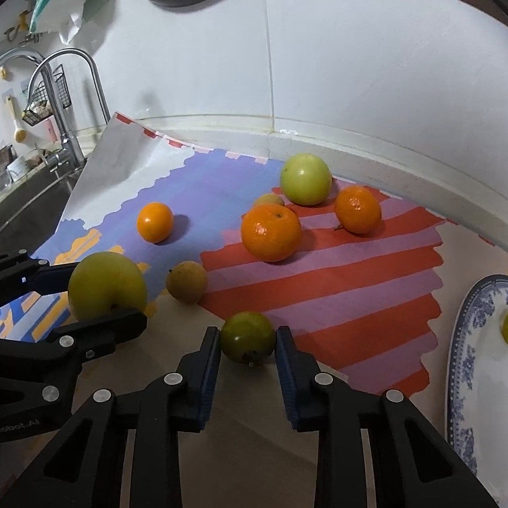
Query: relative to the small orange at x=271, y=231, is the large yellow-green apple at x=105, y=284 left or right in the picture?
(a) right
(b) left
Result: b
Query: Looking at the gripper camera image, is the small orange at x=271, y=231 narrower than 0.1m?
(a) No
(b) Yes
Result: b
